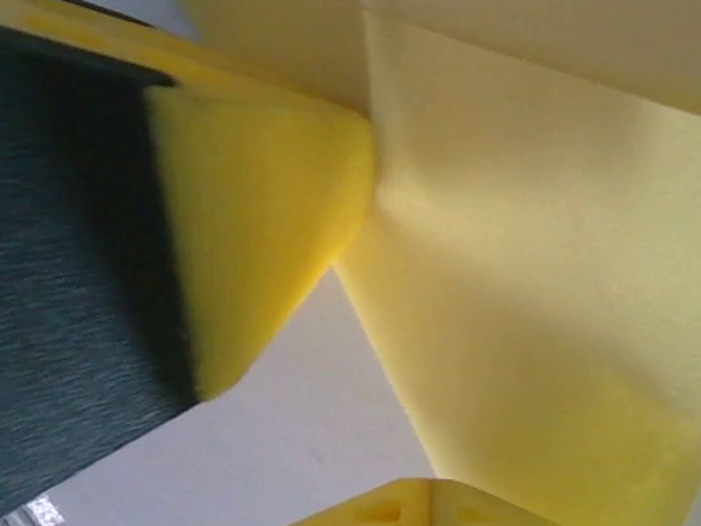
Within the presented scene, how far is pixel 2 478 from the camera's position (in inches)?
2.63

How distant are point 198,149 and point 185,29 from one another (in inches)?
2.37

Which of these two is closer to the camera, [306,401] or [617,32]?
[617,32]

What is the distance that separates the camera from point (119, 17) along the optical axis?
0.307 ft

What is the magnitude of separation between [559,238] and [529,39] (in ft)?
0.08

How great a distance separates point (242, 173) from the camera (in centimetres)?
6.9

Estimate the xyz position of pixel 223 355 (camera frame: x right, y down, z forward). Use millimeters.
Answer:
(-14, 10, 74)

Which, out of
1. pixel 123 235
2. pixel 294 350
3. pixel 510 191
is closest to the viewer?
pixel 123 235

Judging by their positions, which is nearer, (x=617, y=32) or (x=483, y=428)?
(x=617, y=32)

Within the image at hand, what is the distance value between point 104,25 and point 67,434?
0.05 m

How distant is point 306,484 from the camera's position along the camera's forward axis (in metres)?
0.14

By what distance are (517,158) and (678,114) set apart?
0.066ft

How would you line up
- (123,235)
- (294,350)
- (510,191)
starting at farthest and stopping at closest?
(294,350)
(510,191)
(123,235)

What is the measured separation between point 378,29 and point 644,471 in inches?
2.71

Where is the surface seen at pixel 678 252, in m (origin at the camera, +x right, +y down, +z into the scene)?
(0.037, -0.001, 0.071)

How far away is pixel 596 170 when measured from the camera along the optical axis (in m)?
0.07

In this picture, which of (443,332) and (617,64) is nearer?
(617,64)

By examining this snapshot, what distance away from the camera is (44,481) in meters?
0.07

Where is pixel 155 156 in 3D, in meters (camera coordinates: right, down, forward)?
(-0.018, -0.010, 0.062)

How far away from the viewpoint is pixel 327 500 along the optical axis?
13.4cm

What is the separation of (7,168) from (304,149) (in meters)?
0.03

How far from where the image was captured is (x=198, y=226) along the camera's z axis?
0.07 m

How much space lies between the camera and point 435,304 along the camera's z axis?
0.320ft
